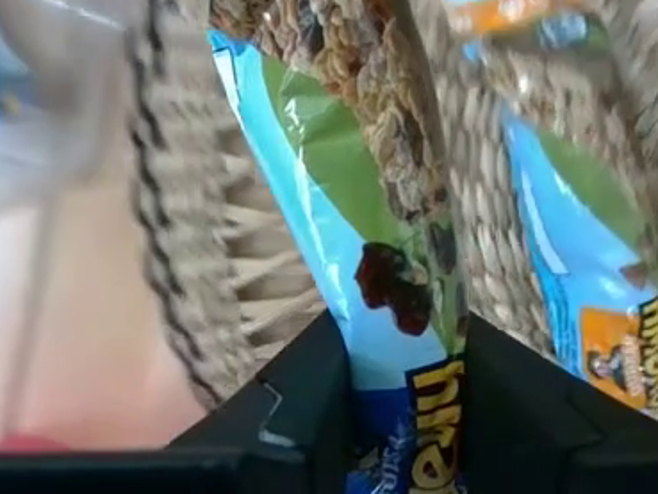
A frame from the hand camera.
Can you estimate how far the blue-and-green granola bar seen at (341, 207) is from the point at (70, 321)?
A: 15.9 cm
B: 8.1 cm
Answer: A: 15.9 cm
I want to know how far the blue-and-green granola bar seen at (341, 207) is from the camera.
A: 15.6 cm
B: 8.2 cm
Answer: B: 8.2 cm
Range to the point at (223, 152)?
A: 6.1 cm
B: 30.2 cm
C: 10.4 cm
D: 17.7 cm
Answer: D: 17.7 cm
Estimate the camera's range to the point at (43, 186).
A: 19.5 cm
B: 28.8 cm
C: 42.6 cm
D: 63.0 cm
Answer: A: 19.5 cm
Estimate the distance between the camera and the point at (207, 293).
A: 19.0 cm
B: 11.2 cm
Answer: A: 19.0 cm
